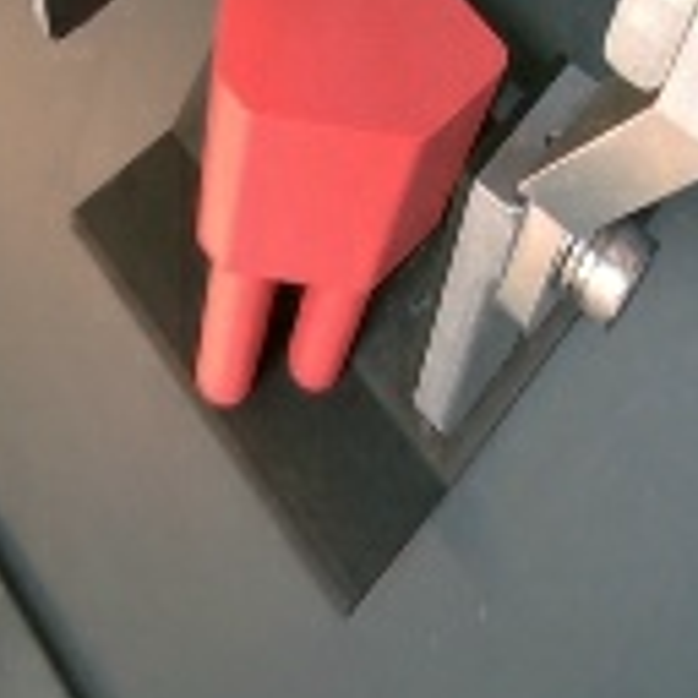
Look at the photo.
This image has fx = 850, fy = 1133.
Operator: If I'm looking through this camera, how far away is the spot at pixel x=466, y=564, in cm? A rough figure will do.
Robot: 25 centimeters
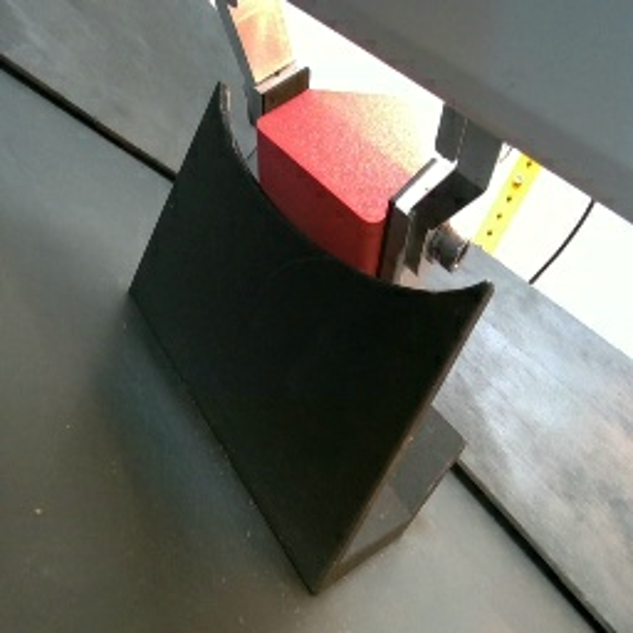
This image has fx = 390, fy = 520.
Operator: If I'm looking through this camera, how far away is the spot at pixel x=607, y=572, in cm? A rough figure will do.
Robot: 25 centimeters
